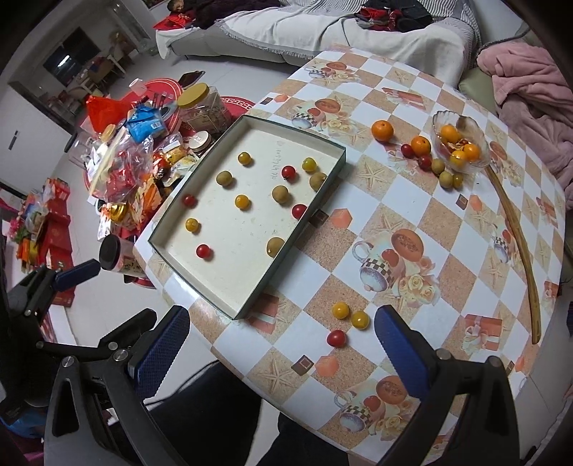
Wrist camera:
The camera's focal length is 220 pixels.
Input: Need depth of the spot at pixel (195, 322) from the camera. Measure in inches.
Output: ~12 in
Input: Could you estimate how far the spot at pixel (348, 192) is from the camera, in inches?
Output: ~12 in
Input: The spot at pixel (104, 219) is how far from the camera, in inches?
Output: ~25 in
